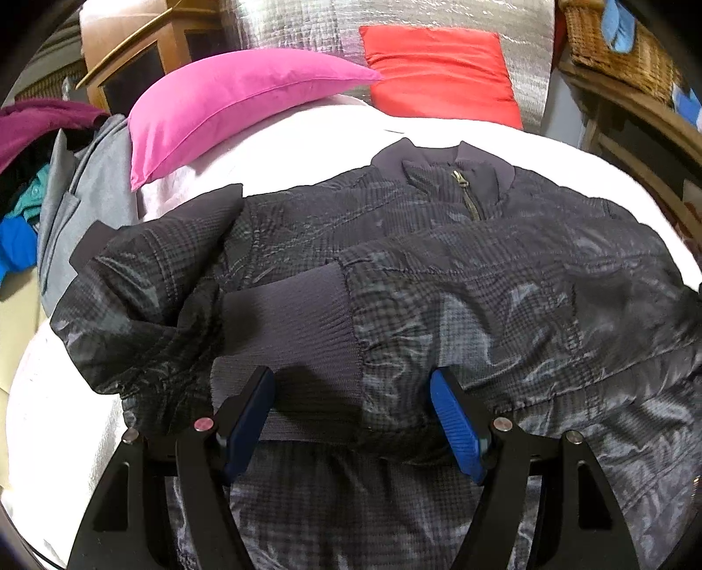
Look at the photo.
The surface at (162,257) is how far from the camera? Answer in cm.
13.6 centimeters
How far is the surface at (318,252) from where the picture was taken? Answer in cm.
19.4 centimeters
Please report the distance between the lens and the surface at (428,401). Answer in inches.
4.3 inches
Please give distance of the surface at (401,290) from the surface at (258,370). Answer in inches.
2.9 inches
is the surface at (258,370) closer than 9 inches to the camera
Yes
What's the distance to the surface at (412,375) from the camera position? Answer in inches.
4.3 inches
